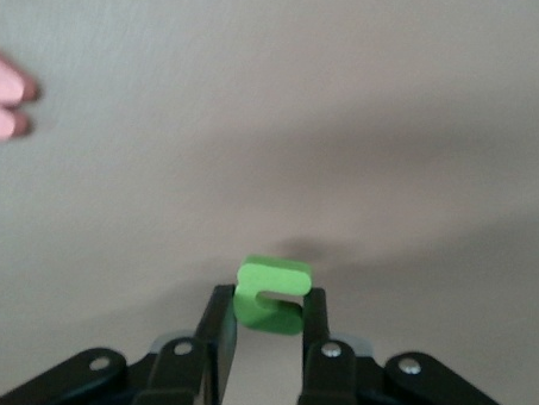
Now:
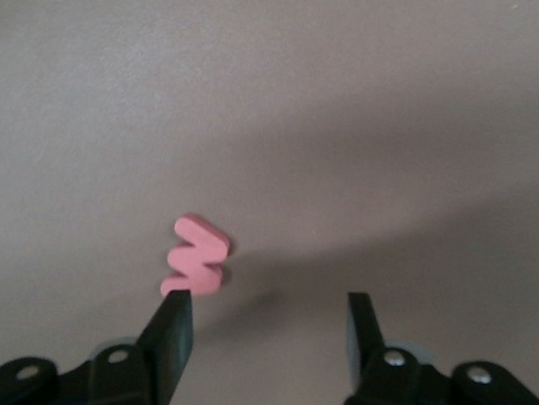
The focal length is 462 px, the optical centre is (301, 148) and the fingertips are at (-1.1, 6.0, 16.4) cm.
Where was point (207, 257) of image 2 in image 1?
out of view
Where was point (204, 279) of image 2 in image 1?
out of view
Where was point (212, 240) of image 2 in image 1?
[5, 78]
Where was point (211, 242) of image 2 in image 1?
[3, 81]
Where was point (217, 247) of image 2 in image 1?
[11, 88]
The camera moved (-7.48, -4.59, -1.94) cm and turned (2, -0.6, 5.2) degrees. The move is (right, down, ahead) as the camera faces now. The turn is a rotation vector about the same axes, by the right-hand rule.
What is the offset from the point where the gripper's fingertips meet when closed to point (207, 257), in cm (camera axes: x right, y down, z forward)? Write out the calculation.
In image 1: out of view, so can't triangulate
Depth by eye ≈ 19.5 cm
Right of the camera = (x − centre x) × depth ÷ focal length = (207 − 301) × 19.5 ÷ 462 = -4.0 cm
Down from the camera = (y − centre y) × depth ÷ focal length = (257 − 148) × 19.5 ÷ 462 = 4.6 cm
Offset = (right, down, depth) − fingertips = (-4.0, 4.6, 19.5) − (-1.1, 6.0, 16.4) = (-2.9, -1.4, 3.1) cm
Between the fingers? no
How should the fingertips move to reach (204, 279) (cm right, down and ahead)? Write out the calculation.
In image 1: out of view, so can't triangulate
Depth by eye ≈ 19.6 cm
Right of the camera = (x − centre x) × depth ÷ focal length = (204 − 301) × 19.6 ÷ 462 = -4.1 cm
Down from the camera = (y − centre y) × depth ÷ focal length = (279 − 148) × 19.6 ÷ 462 = 5.6 cm
Offset = (right, down, depth) − fingertips = (-4.1, 5.6, 19.6) − (-1.1, 6.0, 16.4) = (-3.0, -0.4, 3.2) cm
Between the fingers? no
